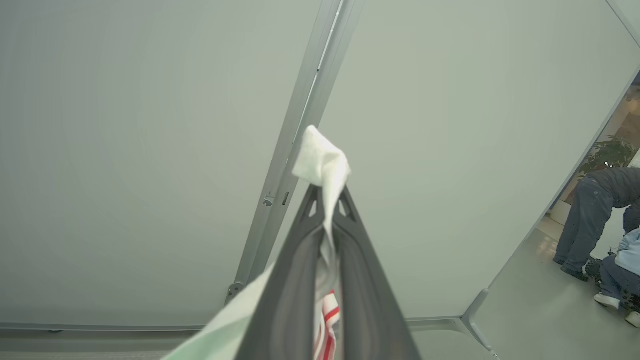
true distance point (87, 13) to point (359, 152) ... 522 millimetres
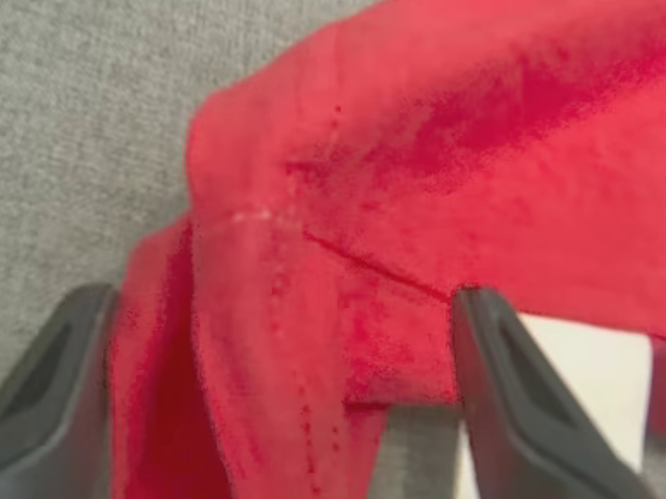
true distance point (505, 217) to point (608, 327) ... 24 millimetres
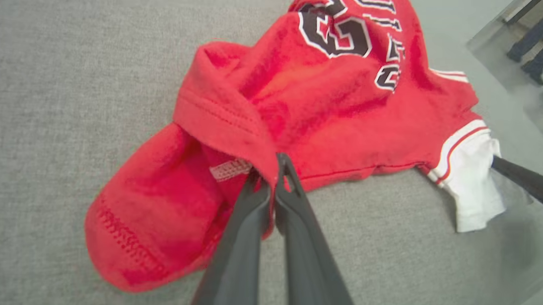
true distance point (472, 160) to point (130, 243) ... 308 millimetres
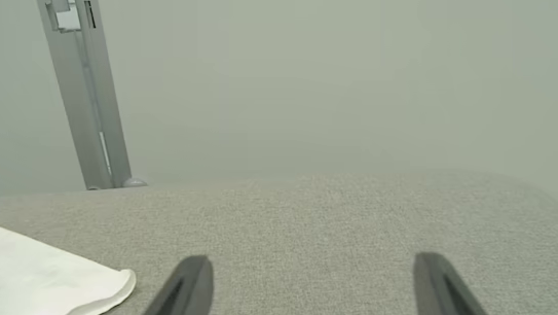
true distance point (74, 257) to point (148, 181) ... 509 millimetres
